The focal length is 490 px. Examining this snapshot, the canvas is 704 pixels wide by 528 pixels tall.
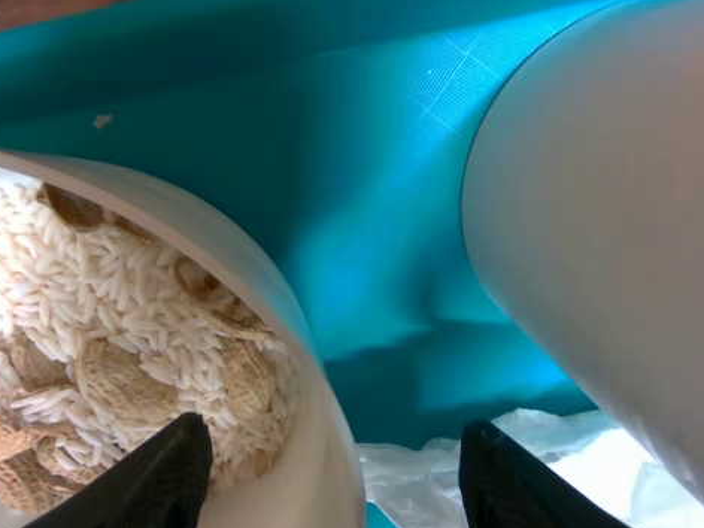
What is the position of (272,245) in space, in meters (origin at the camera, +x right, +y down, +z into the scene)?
(-0.018, -0.004, 0.108)

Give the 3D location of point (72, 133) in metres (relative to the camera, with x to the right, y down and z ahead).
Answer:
(-0.059, -0.027, 0.099)

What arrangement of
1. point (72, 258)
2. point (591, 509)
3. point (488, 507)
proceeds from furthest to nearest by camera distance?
point (72, 258) → point (488, 507) → point (591, 509)

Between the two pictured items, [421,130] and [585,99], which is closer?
[585,99]

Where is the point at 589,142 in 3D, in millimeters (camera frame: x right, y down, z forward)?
(33, -17, 68)

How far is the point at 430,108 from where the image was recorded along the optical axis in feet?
0.324

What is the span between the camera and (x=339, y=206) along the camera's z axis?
0.106 meters

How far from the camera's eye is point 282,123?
0.099 m

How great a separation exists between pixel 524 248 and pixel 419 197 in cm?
3.1

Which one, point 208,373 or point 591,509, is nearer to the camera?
point 591,509

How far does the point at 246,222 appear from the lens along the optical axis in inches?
4.18

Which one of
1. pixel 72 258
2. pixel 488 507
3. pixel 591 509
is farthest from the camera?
pixel 72 258

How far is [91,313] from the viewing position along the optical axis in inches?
4.21

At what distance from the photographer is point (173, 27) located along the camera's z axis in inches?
3.29

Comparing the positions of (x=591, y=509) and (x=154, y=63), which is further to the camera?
(x=154, y=63)

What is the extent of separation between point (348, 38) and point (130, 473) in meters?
0.083

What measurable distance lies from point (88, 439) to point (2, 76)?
3.25 inches

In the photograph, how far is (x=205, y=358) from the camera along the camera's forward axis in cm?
10.8

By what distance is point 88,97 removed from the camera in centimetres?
9.5

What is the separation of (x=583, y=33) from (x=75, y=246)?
10.9cm

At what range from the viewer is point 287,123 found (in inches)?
3.90

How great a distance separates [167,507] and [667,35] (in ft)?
0.328
